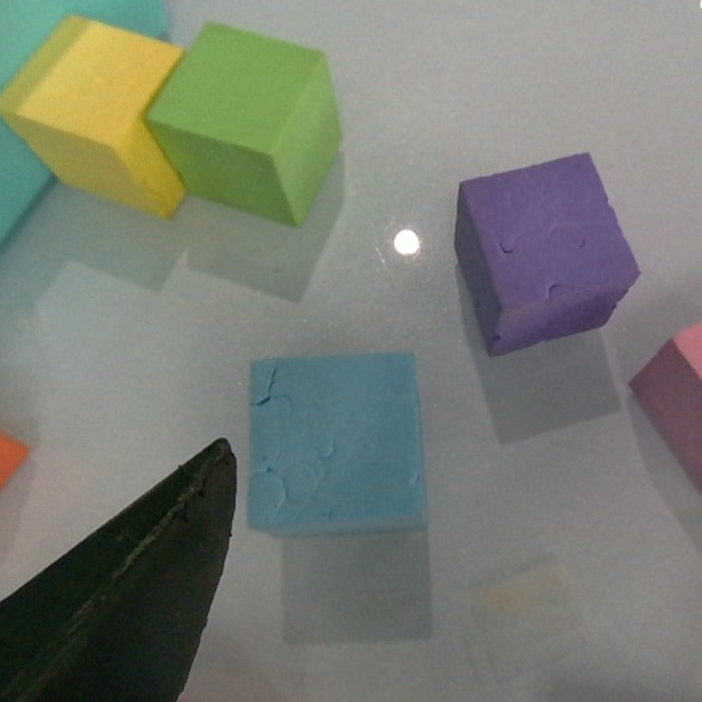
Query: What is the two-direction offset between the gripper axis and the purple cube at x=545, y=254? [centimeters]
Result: 2.9cm to the right, 3.0cm down
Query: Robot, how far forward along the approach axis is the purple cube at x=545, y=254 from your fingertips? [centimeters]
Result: 15.0cm
